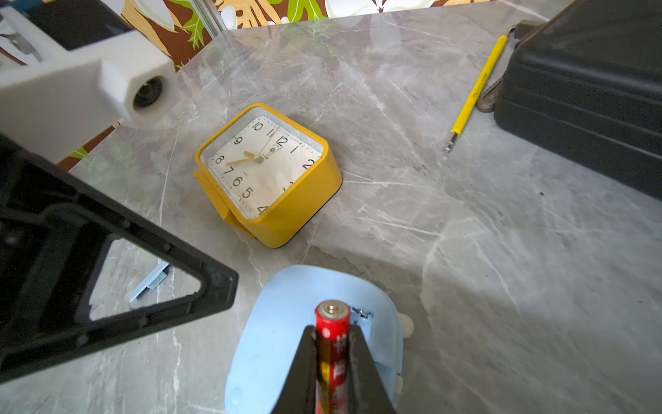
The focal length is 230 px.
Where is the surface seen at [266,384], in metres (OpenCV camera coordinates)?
(-0.034, 0.088, 0.123)

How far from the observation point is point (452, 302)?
0.493 feet

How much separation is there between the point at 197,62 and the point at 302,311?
622 mm

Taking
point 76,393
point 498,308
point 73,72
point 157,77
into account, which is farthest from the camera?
point 76,393

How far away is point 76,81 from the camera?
9.7cm

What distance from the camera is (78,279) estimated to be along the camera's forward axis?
0.096 meters

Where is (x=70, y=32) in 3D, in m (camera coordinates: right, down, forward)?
(-0.108, -0.067, 0.096)

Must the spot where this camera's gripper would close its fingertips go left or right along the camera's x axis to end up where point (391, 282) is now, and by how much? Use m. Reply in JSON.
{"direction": "right", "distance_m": 0.044}

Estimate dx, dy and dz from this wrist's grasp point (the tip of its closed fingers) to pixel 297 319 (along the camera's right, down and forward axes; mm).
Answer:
(-19, 11, 40)

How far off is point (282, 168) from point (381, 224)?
10.3 cm

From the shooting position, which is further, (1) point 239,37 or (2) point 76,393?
(1) point 239,37

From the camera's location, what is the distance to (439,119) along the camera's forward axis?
0.755 ft

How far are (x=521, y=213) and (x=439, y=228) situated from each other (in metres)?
0.055

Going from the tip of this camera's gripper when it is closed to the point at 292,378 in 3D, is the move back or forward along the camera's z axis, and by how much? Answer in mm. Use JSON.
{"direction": "back", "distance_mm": 28}

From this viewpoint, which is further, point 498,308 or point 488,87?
point 488,87

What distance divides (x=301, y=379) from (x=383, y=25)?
1.432 feet

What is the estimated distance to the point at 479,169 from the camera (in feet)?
0.626

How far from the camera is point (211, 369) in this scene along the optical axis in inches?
6.89

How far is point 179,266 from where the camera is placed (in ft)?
0.306

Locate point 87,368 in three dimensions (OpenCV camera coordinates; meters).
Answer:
(-0.218, 0.136, 0.209)

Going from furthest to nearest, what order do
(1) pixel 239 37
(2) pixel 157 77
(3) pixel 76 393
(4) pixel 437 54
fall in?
(1) pixel 239 37 → (4) pixel 437 54 → (3) pixel 76 393 → (2) pixel 157 77

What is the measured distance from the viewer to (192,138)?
0.363m

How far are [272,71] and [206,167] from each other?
0.241 meters

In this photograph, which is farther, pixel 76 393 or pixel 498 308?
pixel 76 393

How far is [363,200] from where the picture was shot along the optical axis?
209mm

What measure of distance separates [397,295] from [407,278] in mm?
13

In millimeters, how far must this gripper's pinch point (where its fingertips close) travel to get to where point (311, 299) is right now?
45
